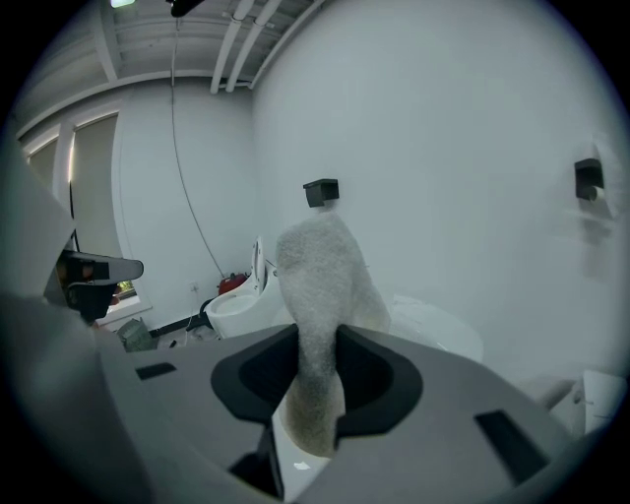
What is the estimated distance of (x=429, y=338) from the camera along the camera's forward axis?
0.270 meters

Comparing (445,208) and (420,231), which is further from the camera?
(420,231)

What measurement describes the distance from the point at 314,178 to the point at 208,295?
1.583m

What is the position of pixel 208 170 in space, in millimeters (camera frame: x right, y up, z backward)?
(-1113, 836, -1172)

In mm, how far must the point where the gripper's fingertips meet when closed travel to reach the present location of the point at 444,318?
415

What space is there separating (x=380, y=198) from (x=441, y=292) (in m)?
0.461

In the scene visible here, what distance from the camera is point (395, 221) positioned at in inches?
22.13

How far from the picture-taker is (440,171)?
0.377 metres

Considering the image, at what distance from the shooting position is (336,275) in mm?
105

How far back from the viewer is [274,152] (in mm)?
1097

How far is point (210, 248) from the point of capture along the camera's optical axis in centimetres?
132.7

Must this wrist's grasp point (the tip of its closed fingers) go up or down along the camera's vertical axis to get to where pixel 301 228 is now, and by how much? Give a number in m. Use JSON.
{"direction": "up", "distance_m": 0.072}

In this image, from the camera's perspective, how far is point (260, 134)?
120.4 cm

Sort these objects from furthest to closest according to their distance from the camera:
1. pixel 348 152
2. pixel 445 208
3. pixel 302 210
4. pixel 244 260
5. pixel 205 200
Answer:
pixel 244 260 > pixel 205 200 > pixel 302 210 > pixel 348 152 > pixel 445 208

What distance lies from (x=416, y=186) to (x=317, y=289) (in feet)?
1.872

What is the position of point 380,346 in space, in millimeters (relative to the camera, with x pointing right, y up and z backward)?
(32, -49, -67)

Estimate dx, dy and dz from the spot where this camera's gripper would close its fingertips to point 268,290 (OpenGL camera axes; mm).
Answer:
(-324, -190, -819)

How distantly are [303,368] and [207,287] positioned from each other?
1.756 m

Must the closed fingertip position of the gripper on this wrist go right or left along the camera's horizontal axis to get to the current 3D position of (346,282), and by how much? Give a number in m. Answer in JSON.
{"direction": "right", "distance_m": 0.027}

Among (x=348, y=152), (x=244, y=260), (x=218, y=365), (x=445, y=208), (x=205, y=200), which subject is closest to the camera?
(x=218, y=365)

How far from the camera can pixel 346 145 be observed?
612 mm

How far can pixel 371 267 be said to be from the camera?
2.328 feet

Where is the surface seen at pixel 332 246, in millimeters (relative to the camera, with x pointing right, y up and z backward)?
(10, 5, -108)

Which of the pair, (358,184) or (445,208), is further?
(358,184)

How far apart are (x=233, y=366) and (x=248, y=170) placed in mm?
1817

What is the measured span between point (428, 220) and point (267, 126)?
149.6 cm

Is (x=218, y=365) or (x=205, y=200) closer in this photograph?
(x=218, y=365)
